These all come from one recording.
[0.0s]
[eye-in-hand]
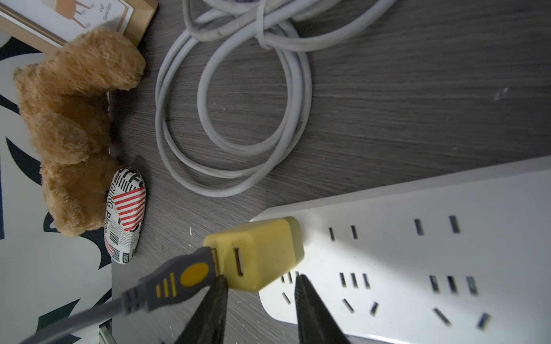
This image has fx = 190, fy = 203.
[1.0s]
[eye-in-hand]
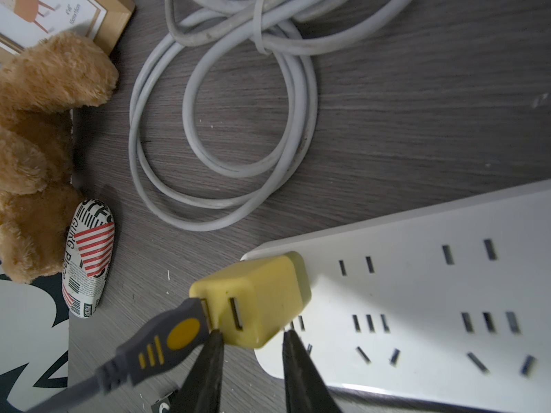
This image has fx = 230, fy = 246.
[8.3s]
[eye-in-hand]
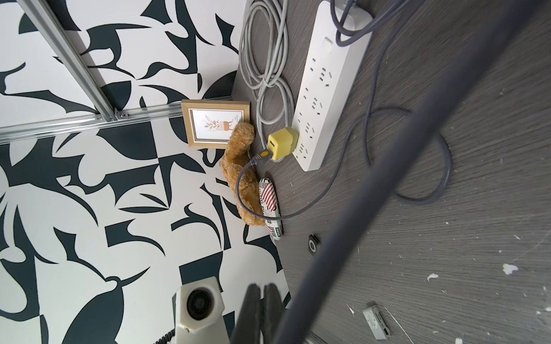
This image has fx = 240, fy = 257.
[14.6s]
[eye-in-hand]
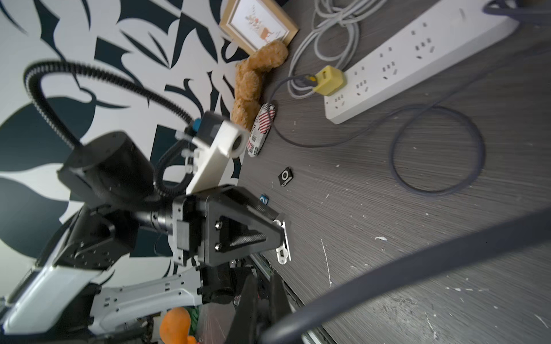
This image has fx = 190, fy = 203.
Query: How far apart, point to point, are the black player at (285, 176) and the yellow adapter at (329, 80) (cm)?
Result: 22.2cm
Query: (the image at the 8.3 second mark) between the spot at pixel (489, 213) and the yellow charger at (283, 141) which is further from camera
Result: the yellow charger at (283, 141)
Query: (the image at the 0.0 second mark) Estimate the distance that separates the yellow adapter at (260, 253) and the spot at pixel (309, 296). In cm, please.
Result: 2.7cm
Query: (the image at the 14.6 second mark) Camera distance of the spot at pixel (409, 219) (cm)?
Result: 25.5cm
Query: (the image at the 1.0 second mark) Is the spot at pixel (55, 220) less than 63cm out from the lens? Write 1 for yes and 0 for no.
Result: 1
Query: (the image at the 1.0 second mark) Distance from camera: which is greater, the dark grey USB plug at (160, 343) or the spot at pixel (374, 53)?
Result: the spot at pixel (374, 53)
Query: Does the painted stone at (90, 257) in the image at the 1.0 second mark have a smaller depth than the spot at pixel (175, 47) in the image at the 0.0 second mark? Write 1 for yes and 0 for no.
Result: 0
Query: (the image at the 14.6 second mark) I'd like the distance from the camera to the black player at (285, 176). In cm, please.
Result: 47.0cm
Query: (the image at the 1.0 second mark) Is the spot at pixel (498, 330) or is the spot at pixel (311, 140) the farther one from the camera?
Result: the spot at pixel (311, 140)
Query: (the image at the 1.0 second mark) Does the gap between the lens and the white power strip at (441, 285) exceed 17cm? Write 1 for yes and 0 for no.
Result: 0
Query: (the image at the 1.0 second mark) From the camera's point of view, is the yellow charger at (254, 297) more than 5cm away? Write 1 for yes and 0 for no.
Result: 1
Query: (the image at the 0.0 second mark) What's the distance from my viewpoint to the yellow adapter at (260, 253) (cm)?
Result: 9.2cm
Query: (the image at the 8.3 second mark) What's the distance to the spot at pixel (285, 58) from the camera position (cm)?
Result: 42.0cm
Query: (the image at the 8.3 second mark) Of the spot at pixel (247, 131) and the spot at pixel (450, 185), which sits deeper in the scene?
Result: the spot at pixel (247, 131)
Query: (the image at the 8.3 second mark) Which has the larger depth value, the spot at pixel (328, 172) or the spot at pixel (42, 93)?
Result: the spot at pixel (42, 93)
